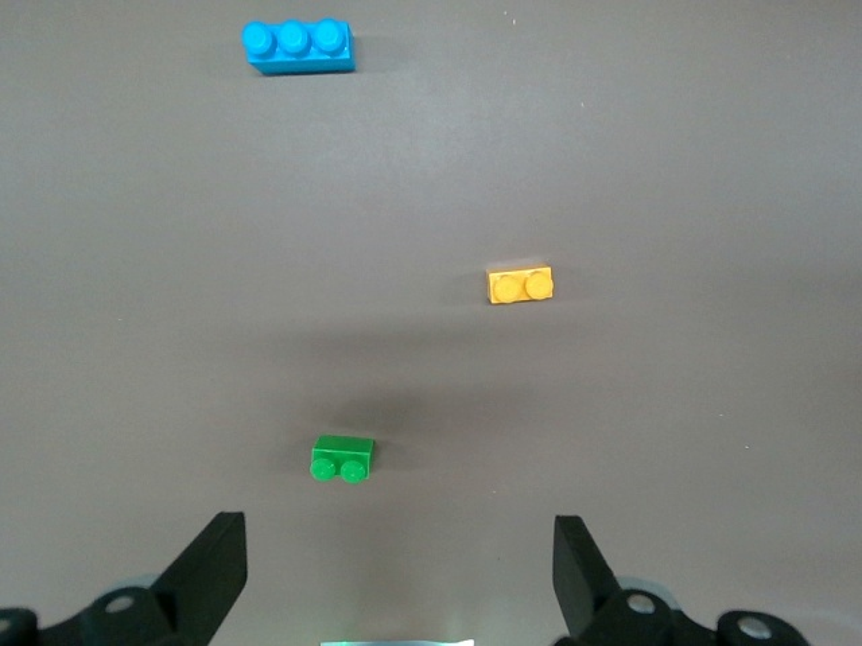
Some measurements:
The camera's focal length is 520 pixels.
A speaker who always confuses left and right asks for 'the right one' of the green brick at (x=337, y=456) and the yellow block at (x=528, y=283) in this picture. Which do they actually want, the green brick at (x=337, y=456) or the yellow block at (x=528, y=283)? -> the green brick
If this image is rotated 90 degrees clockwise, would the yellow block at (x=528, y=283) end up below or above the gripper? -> below
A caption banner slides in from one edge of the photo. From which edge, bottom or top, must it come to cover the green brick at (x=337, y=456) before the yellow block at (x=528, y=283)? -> bottom
